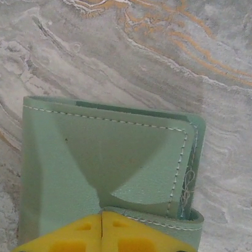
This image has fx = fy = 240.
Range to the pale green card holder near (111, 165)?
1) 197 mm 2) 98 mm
2) 98 mm
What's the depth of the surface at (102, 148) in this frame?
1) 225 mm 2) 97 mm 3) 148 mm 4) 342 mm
2) 97 mm
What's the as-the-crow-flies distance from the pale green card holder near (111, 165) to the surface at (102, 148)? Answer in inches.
0.3 in
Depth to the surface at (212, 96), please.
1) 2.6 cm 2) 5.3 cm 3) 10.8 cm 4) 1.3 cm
3) 10.8 cm
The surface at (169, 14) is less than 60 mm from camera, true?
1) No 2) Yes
1) No
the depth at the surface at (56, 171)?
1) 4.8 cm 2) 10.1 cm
2) 10.1 cm
